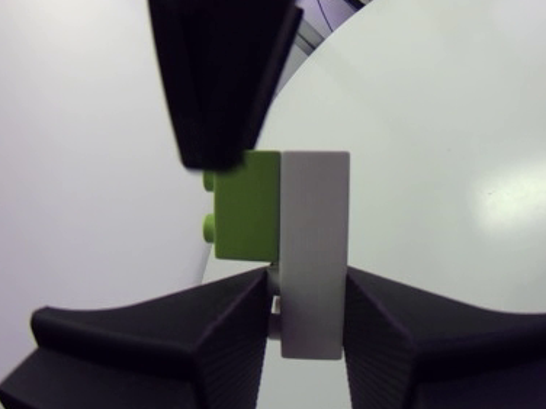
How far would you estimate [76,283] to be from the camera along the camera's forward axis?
541 mm

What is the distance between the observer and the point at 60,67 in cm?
59.0

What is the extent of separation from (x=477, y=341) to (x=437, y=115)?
43.3 centimetres

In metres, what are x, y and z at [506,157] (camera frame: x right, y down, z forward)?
(0.254, -0.049, 0.294)

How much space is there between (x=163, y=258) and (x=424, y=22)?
0.719 m

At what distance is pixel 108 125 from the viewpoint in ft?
2.153

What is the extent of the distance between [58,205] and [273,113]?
558 mm

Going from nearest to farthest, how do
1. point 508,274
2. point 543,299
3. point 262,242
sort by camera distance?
point 262,242 < point 543,299 < point 508,274

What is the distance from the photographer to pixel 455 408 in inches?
1.41

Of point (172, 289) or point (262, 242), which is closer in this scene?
point (262, 242)

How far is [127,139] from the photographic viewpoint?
68.1 centimetres

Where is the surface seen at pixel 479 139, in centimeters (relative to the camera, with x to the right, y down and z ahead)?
(24.5, -7.5, 33.2)

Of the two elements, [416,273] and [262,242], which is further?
[416,273]

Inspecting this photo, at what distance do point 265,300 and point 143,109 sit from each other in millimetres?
736

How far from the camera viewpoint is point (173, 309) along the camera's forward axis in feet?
0.220

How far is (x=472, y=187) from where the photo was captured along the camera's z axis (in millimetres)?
316

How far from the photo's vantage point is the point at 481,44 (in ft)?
1.255

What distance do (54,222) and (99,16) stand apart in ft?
1.753

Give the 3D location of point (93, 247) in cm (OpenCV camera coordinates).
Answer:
(-35.7, 8.8, 58.3)

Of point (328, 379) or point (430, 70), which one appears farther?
point (430, 70)

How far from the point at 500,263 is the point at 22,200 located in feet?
2.425

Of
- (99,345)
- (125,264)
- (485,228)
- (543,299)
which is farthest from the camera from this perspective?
(125,264)

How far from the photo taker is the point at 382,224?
15.71 inches
